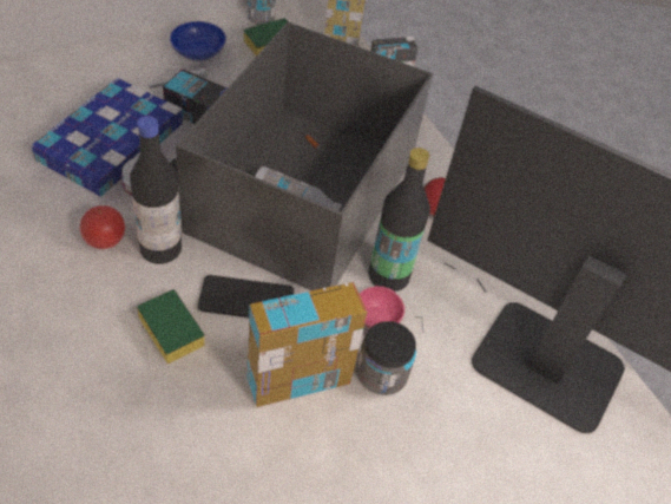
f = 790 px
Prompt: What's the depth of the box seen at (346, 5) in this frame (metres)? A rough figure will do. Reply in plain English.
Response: The photo places the box seen at (346, 5) at a depth of 1.7 m.

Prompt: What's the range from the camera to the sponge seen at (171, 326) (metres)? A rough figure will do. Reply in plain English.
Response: The sponge seen at (171, 326) has a depth from the camera of 1.3 m.

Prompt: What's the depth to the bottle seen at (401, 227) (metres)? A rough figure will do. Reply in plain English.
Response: The distance between the lens and the bottle seen at (401, 227) is 1.3 m.

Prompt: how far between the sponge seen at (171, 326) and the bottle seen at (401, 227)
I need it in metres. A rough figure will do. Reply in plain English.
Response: A straight line from the sponge seen at (171, 326) to the bottle seen at (401, 227) would be 0.4 m long.

